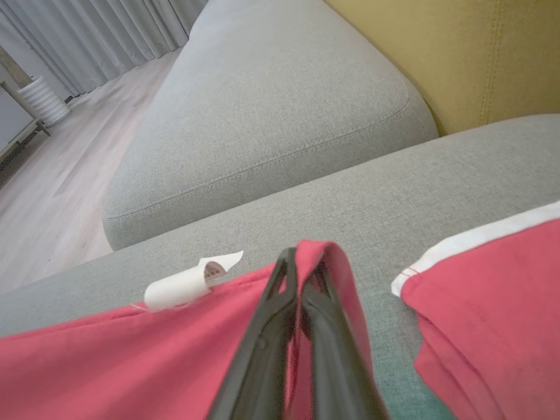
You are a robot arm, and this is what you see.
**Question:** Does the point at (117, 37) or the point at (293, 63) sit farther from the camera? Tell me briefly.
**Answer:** The point at (117, 37), by depth.

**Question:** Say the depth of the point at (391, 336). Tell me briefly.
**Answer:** Maybe 0.147 m.

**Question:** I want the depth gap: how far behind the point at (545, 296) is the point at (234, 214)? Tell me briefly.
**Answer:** Estimated 0.201 m.

